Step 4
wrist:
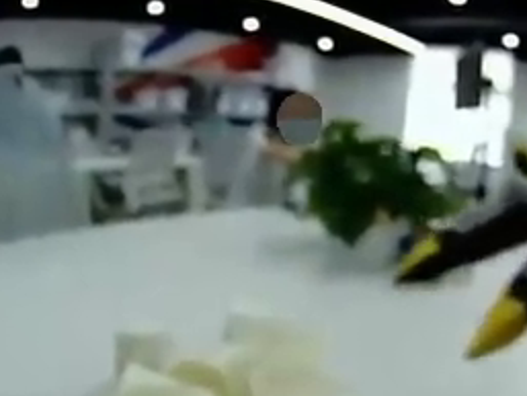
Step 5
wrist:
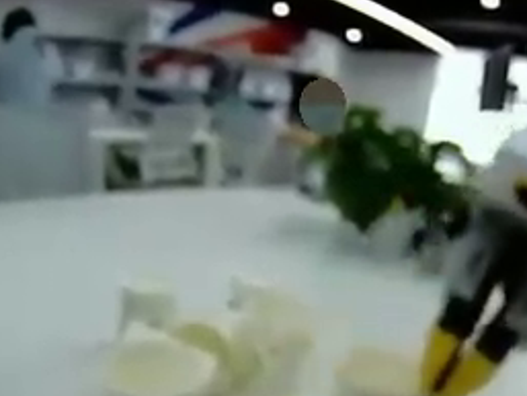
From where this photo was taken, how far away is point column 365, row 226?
around 87.2 centimeters
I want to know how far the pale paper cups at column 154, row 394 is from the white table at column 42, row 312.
around 30.5 centimeters
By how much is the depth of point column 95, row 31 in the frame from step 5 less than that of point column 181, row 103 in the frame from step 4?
98.5 centimeters
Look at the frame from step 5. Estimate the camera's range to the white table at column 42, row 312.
around 47.8 centimeters
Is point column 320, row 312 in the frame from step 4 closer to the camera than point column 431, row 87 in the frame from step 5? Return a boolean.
true
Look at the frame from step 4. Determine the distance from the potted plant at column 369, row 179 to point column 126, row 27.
around 513.2 centimeters
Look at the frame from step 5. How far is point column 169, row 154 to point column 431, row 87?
around 433.3 centimeters
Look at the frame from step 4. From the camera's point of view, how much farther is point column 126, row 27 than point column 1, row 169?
around 406.4 centimeters
